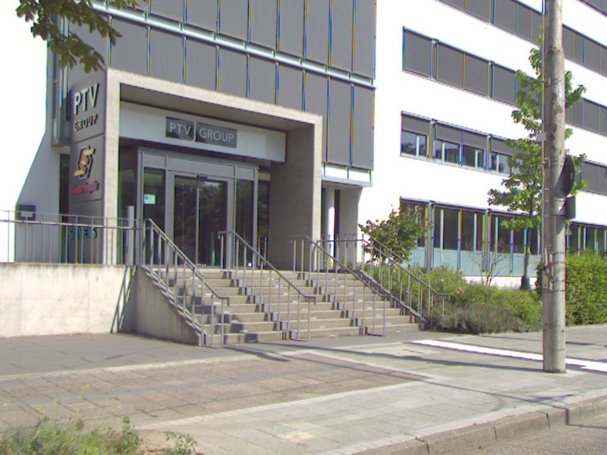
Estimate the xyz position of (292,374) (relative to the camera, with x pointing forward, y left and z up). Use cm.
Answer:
(879, 14, -187)

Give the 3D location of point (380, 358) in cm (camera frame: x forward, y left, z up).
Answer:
(1027, -118, -196)

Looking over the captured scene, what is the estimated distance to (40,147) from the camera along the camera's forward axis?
16.5 meters

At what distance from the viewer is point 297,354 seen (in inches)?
415

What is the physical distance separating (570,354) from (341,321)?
478 centimetres

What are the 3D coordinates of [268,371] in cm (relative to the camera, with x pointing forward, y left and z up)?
(898, 48, -187)

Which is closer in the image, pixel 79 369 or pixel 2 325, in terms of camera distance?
pixel 79 369

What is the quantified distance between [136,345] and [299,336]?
322cm

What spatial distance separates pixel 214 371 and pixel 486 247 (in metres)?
21.8

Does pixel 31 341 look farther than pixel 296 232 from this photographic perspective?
No

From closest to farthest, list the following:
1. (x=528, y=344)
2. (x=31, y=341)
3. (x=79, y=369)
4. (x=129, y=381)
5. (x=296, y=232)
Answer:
1. (x=129, y=381)
2. (x=79, y=369)
3. (x=31, y=341)
4. (x=528, y=344)
5. (x=296, y=232)

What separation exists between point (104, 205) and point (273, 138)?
20.3 ft

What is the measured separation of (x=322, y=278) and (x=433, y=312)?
2.75 metres

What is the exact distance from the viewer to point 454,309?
1550 centimetres

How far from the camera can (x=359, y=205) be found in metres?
23.7

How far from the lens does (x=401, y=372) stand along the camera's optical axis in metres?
9.16

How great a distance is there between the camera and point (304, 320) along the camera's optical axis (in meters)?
13.5

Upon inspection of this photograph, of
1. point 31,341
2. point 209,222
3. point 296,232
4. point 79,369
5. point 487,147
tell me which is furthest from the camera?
point 487,147

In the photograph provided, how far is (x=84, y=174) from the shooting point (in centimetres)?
1527

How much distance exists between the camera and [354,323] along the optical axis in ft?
46.1

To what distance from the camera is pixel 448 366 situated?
9.77 metres

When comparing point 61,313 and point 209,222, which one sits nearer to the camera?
point 61,313

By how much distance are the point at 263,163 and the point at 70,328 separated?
30.1 feet
